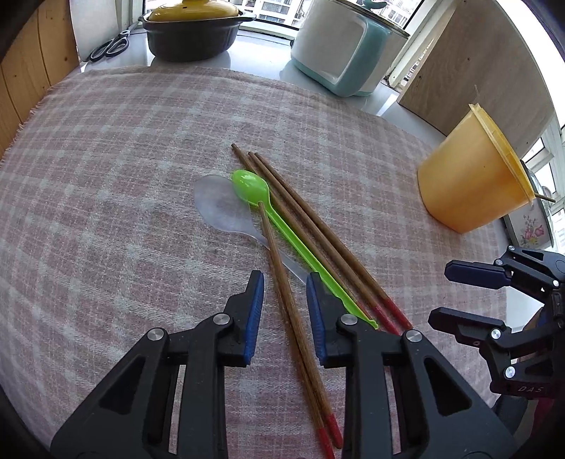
extra camera distance the spot at (282, 363) compared to the spot at (244, 365): 6.4 centimetres
measured depth of the spot at (154, 248): 13.7 centimetres
distance from camera to the spot at (360, 71): 21.6 centimetres
depth to the spot at (222, 81): 22.9 centimetres
distance from camera to the spot at (276, 294): 15.0 centimetres
depth at the spot at (232, 100): 22.0 centimetres
range the spot at (154, 248) to the spot at (360, 71): 29.6 centimetres
